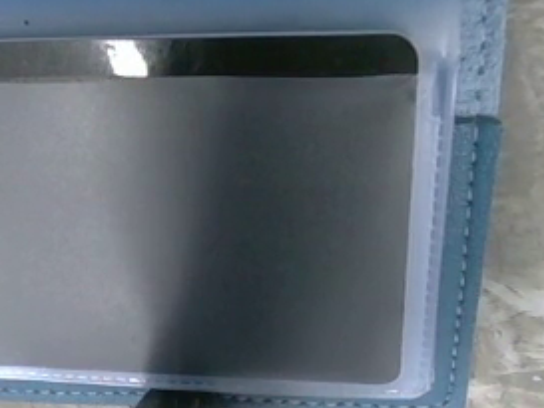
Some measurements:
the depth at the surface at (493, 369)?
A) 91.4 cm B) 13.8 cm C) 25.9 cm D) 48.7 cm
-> B
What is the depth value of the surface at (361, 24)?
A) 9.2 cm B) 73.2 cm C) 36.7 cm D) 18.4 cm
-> A
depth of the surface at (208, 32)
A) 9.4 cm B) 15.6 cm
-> A
